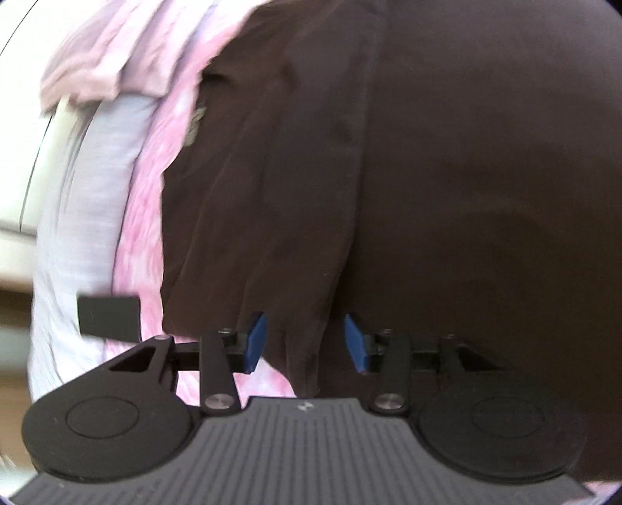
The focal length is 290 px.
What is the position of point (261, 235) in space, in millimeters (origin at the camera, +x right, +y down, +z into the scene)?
(-37, -16, 223)

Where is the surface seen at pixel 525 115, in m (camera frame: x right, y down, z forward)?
(0.126, -0.081, 0.119)

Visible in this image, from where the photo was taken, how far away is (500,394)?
56mm

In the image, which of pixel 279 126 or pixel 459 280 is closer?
pixel 459 280

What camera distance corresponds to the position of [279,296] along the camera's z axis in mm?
197

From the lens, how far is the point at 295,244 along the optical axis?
0.20m

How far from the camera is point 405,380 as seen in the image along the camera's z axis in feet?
0.23

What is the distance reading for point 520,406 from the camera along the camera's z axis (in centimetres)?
5.0

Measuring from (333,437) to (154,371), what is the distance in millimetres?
54

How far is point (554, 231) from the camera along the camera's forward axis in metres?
0.11

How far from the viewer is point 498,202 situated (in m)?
0.13

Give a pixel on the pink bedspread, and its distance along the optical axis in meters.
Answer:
(151,201), 0.400 meters

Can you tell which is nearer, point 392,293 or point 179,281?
point 392,293

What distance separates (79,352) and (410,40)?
25.59 inches

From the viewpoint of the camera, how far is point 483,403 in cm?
5.5

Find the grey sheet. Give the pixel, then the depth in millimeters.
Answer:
[81,201], 412 millimeters

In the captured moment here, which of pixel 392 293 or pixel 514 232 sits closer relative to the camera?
pixel 514 232

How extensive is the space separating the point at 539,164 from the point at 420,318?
0.11 meters

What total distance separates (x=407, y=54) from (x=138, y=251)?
0.43 m
